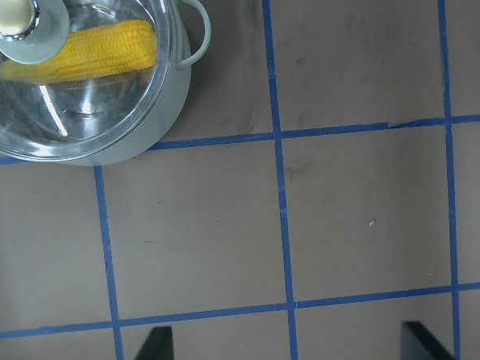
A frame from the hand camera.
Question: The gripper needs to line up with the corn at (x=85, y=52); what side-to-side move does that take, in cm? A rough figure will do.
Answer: left: 19cm

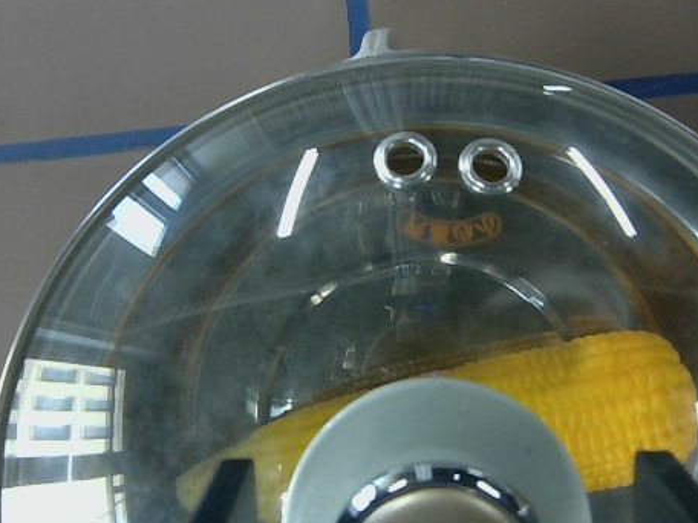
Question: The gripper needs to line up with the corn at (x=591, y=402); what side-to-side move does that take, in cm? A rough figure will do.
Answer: right: 5cm

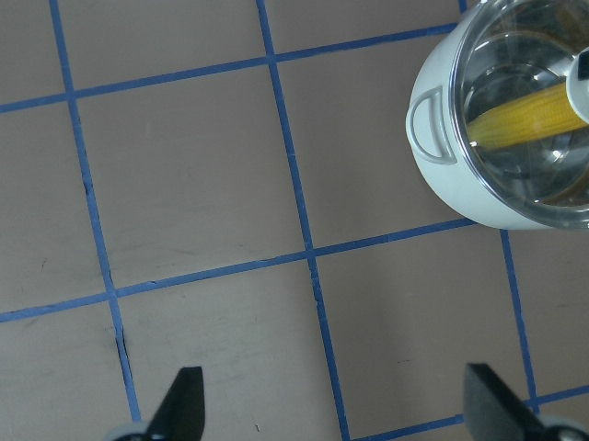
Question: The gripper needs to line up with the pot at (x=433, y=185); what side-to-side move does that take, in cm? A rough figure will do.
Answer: right: 14cm

